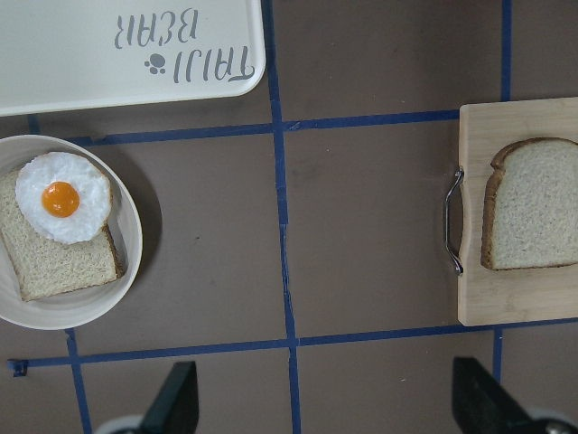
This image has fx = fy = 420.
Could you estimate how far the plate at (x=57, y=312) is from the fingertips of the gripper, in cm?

38.4 cm

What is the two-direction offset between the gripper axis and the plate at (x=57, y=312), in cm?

left: 25.9 cm, down: 7.3 cm

